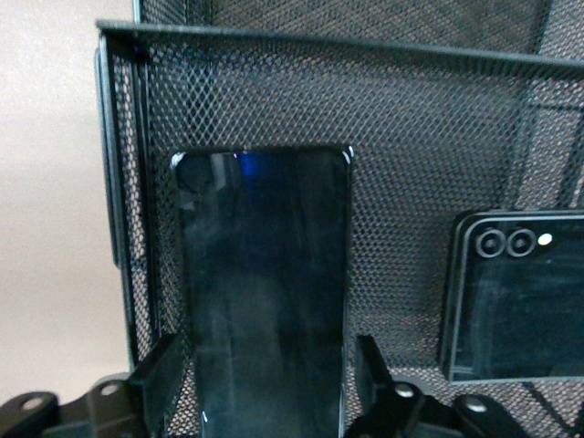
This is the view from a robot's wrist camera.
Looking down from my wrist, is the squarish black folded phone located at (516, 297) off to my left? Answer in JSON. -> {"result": false}
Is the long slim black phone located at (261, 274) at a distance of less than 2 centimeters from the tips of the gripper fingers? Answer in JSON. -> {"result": false}
